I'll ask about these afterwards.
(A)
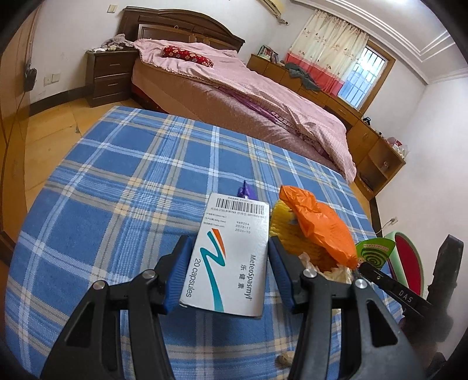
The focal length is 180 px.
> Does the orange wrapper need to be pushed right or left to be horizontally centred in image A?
left
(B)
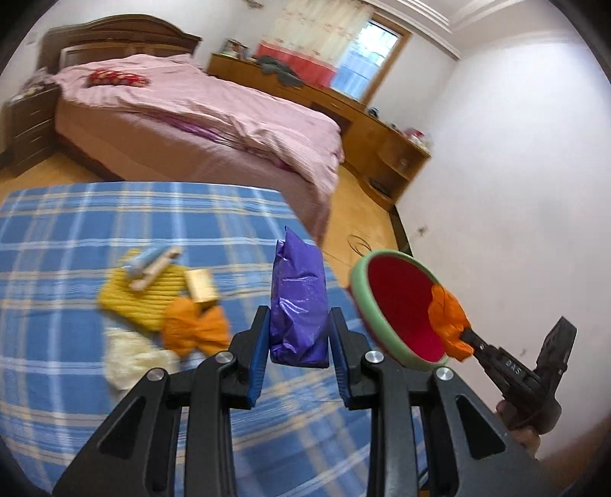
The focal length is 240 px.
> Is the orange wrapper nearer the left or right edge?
left
